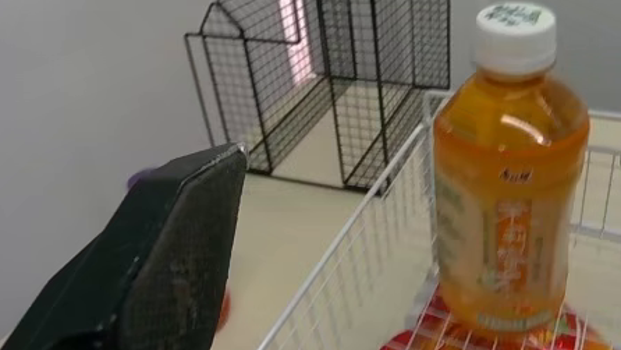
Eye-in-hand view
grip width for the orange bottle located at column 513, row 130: 5 cm
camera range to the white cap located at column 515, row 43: 18 cm
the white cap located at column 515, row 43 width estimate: 3 cm
